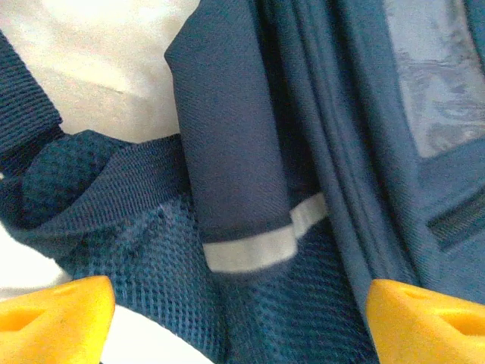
Reaching the white-edged strap located at [242, 190] means the fingers travel 0.1 centimetres to the right, 2.7 centimetres up and 1.8 centimetres forward.
